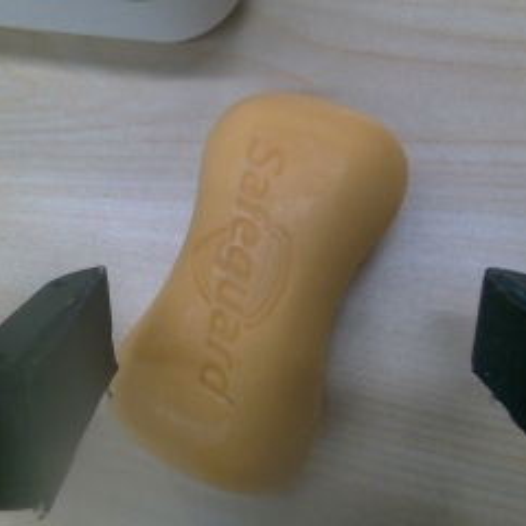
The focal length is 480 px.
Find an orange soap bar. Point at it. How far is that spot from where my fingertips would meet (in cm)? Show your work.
Where the fingertips would meet: at (288, 290), depth ≈ 11.2 cm
Orange soap bar: at (301, 189), depth ≈ 10.4 cm
Forward = object depth - fingertip depth = 10.4 - 11.2 = -0.8 cm
Right of the fingertips ≈ 0.2 cm
Down from the fingertips ≈ -2.2 cm
Straight-line distance = sqrt(forward^2 + right^2 + down^2) = sqrt((-0.8)^2 + 0.2^2 + (-2.2)^2) = 2.3 cm
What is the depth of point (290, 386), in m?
0.10
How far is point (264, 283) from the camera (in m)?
0.10
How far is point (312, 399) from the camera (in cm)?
10.6
